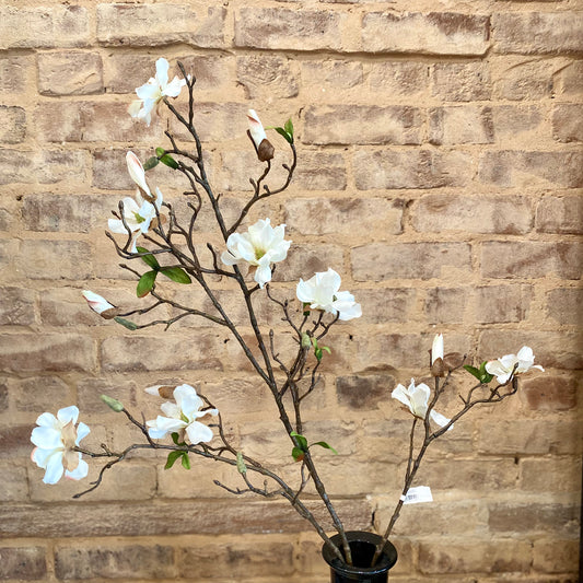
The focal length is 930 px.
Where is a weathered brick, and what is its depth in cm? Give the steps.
Location: (165, 25)
Endpoints: (97, 24), (223, 26)
Size in the image = sqrt((223 - 97)^2 + (26 - 24)^2) = 126 px
True size: about 22.0 cm
Depth = focal length * true size / size in the image = 930 * 22.0 / 126 = 162.4 cm
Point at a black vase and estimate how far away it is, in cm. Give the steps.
Location: (360, 559)
Endpoints: (324, 559), (396, 558)
Size in the image = sqrt((396 - 324)^2 + (559 - 558)^2) = 72 px
True size: about 11.2 cm
Depth = focal length * true size / size in the image = 930 * 11.2 / 72 = 144.7 cm
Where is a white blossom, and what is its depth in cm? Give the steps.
Location: (59, 445)
Endpoints: (59, 409), (59, 479)
Size in the image = 479 - 409 = 70 px
True size: about 10.1 cm
Depth = focal length * true size / size in the image = 930 * 10.1 / 70 = 134.2 cm
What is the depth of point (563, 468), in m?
1.76
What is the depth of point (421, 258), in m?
1.69
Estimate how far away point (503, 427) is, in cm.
174.1
